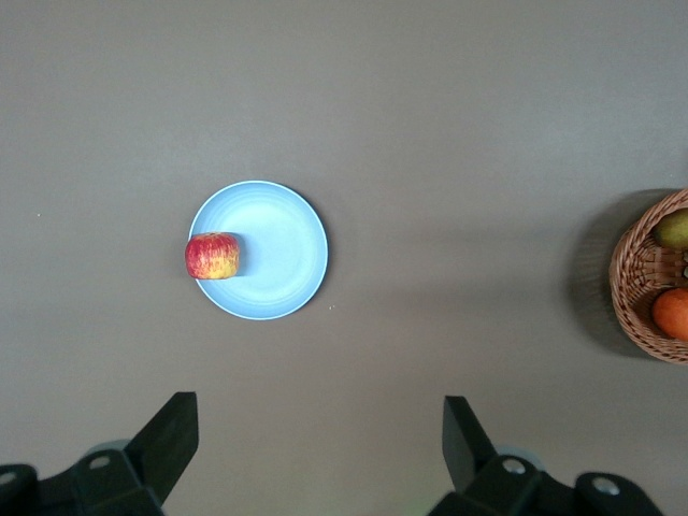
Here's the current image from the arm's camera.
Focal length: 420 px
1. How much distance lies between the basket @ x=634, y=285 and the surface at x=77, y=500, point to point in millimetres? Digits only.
677
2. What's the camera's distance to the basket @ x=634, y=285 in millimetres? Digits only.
584
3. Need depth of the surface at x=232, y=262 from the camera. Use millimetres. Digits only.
564
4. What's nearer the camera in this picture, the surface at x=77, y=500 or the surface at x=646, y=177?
surface at x=77, y=500
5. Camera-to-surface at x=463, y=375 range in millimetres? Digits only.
636
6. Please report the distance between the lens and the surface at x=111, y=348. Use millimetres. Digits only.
651
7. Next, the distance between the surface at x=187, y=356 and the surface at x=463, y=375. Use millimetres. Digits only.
429
